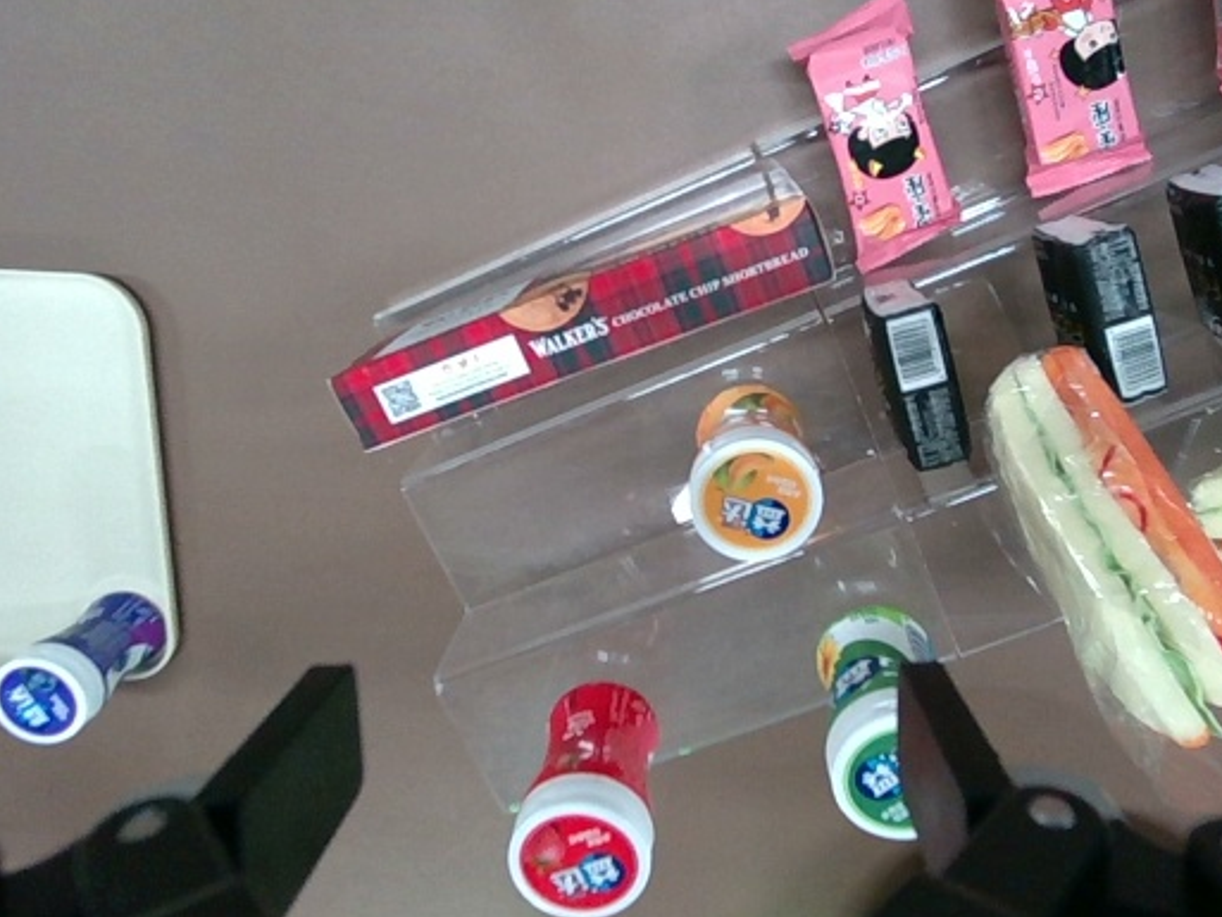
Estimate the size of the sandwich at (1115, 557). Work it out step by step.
Real size ≈ 13.5 cm
Endpoints: (998, 378), (1213, 706)
Size in pixels = sqrt((1213 - 998)^2 + (706 - 378)^2) = 392 px
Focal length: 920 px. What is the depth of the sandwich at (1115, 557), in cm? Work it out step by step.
Distance from the camera = focal length * real size / size in pixels = 920 * 13.5 / 392 = 31.7 cm
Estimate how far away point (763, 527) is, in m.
0.38
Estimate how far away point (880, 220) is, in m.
0.45
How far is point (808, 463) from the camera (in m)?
0.37
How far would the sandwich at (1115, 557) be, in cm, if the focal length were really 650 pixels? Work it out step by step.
Distance from the camera = focal length * real size / size in pixels = 650 * 13.5 / 392 = 22.4 cm
